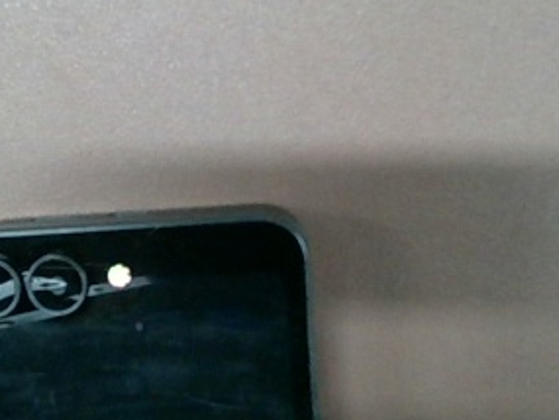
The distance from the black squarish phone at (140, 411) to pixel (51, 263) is 0.034 m.
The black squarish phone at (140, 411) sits 0.149 m from the camera.
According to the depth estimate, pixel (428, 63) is 0.156 m from the camera.
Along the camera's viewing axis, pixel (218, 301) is 0.146 m out.
